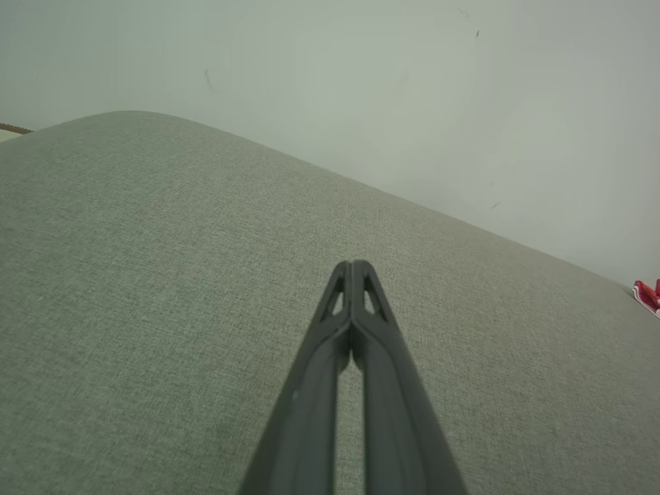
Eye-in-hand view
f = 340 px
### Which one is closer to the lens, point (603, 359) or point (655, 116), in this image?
point (603, 359)

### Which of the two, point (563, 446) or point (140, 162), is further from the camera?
point (140, 162)

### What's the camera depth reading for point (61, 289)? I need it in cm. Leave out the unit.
18.6

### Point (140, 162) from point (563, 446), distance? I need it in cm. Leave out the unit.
39.3

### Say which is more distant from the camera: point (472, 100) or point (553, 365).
point (472, 100)

